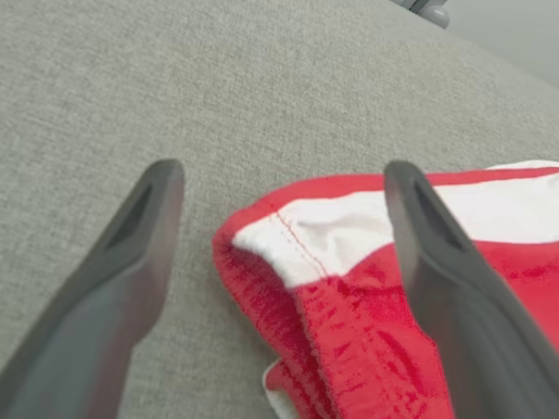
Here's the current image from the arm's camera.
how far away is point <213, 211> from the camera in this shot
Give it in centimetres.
18.5
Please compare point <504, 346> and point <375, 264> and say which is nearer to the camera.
point <504, 346>
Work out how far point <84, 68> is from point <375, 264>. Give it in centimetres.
12.6
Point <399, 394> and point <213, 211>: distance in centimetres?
8.6
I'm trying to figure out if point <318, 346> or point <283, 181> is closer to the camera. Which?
point <318, 346>
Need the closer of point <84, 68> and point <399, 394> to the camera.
point <399, 394>
